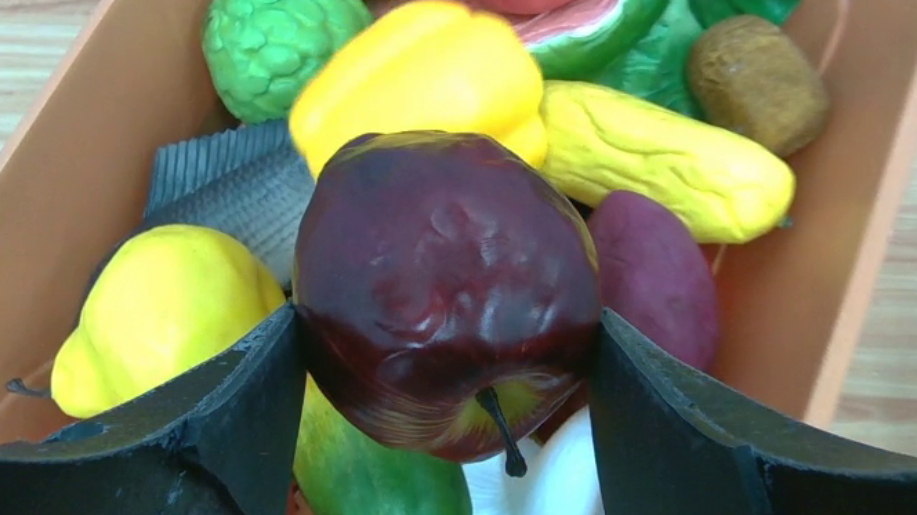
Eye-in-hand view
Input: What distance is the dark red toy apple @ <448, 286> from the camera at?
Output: 0.115 metres
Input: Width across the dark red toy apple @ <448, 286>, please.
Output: 0.067 metres
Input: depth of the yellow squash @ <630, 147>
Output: 0.224 metres
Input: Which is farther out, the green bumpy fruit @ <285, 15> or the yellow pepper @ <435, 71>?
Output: the green bumpy fruit
